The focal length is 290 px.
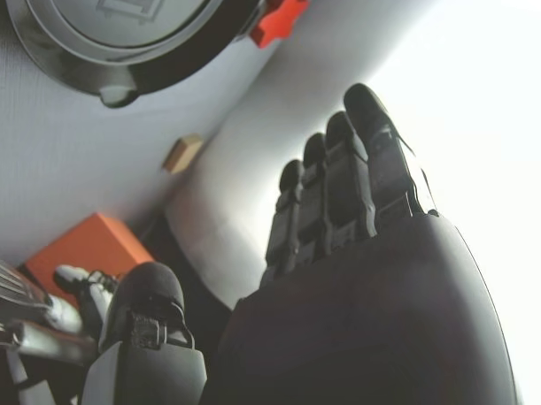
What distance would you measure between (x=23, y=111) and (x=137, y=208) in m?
0.290

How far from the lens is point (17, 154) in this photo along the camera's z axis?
0.719 ft

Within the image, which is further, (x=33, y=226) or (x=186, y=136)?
(x=186, y=136)

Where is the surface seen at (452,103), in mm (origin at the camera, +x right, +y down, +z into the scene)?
(209, -114, 325)

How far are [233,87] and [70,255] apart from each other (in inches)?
11.21

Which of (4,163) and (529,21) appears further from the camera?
(529,21)

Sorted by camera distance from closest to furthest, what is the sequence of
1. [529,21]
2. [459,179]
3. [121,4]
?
[121,4] < [529,21] < [459,179]

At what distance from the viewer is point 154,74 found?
0.726ft

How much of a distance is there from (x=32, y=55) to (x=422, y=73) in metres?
0.343

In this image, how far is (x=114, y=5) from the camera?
6.78 inches

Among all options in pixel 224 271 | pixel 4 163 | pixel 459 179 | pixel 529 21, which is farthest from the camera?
pixel 224 271

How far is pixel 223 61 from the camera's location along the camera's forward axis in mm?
297

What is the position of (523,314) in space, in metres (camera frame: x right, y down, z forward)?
(0.368, 0.163, 0.384)

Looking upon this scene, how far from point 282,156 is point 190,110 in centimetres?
13.8

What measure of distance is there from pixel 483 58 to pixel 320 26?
0.177 m

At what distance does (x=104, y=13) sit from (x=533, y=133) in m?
0.409

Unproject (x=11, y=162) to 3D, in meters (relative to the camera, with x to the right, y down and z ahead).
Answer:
(-0.185, -0.029, 0.222)

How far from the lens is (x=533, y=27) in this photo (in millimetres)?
272

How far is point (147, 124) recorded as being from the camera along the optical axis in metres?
0.300

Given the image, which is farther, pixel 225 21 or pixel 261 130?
pixel 261 130

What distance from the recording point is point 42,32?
5.90 inches

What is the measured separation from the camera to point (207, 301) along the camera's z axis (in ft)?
1.902

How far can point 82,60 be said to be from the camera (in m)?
0.179
